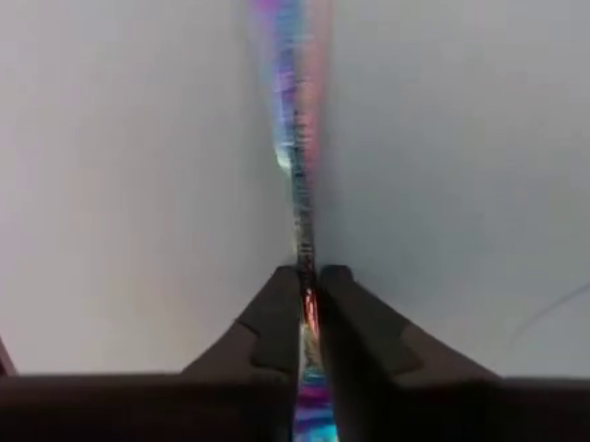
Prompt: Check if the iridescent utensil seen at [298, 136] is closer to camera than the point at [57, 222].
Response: yep

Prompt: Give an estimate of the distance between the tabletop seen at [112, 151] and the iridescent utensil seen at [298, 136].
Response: 46 millimeters

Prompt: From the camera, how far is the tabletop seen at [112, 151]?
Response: 100 millimeters

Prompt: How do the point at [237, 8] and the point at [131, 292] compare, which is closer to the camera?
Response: the point at [237, 8]

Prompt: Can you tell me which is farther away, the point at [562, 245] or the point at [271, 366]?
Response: the point at [562, 245]

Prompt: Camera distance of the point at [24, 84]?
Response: 97 millimeters

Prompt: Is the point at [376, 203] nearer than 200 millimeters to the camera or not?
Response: yep

